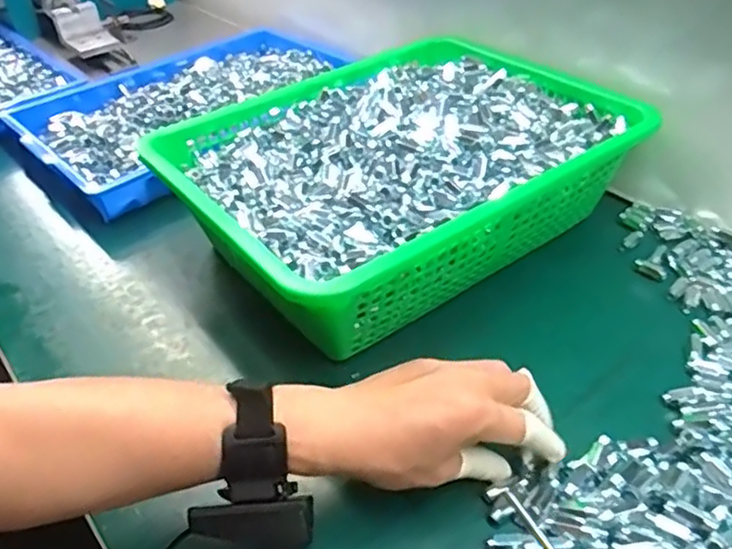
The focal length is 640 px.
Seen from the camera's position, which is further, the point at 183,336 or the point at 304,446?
the point at 183,336

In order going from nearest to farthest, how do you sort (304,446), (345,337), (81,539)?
1. (304,446)
2. (345,337)
3. (81,539)

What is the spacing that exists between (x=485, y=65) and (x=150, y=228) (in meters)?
0.39

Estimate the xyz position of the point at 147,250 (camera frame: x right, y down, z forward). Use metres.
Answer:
(-0.227, -0.025, 0.669)

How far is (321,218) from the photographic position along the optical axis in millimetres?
510

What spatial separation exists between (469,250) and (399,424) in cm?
18.1

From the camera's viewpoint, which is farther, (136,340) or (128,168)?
(128,168)

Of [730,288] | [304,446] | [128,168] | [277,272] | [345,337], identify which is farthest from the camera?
[128,168]

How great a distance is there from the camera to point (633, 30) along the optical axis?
62.3 cm

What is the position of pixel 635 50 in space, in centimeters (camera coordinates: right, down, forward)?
(26.5, -22.0, 63.4)

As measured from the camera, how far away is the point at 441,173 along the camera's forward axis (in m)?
0.56

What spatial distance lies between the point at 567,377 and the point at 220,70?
67.1cm

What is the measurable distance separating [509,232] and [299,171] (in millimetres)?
197

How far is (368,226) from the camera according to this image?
50.5 cm

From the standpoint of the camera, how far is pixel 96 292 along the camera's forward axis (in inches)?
23.83

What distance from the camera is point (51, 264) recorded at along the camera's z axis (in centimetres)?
64.6

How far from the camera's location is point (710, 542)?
36.4 centimetres

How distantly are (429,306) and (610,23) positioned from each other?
1.126 feet

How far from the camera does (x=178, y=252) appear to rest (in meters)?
0.65

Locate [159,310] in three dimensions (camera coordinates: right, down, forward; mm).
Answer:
(-188, 33, 584)

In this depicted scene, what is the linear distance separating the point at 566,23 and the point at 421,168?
24.1cm

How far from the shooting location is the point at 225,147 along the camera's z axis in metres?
0.62

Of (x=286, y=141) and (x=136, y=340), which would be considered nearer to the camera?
(x=136, y=340)
